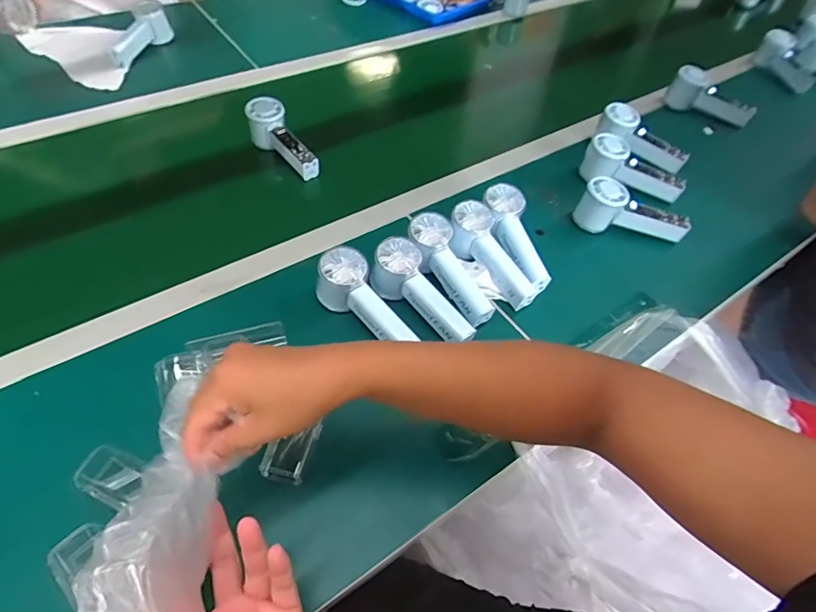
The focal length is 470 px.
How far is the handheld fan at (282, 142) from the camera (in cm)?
72.0
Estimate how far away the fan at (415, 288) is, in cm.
54.1
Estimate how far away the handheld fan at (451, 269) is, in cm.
57.5
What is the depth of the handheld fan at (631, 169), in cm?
72.4
